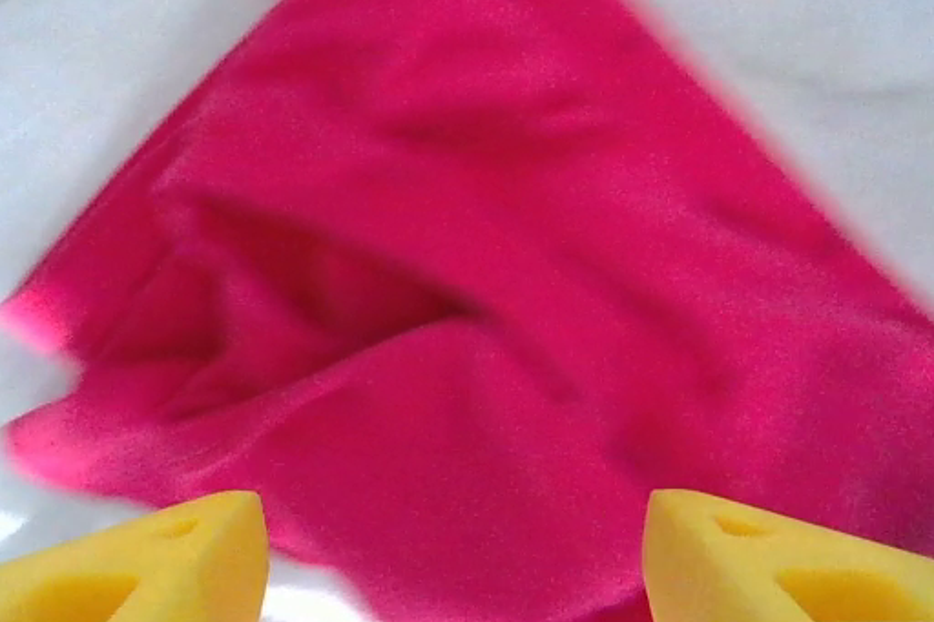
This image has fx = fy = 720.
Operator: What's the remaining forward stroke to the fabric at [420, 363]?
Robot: 8.7 centimeters
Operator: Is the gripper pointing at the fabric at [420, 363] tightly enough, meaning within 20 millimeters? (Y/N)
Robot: N
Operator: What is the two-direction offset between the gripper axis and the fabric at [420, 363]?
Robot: 0.8 centimeters left; 3.4 centimeters down
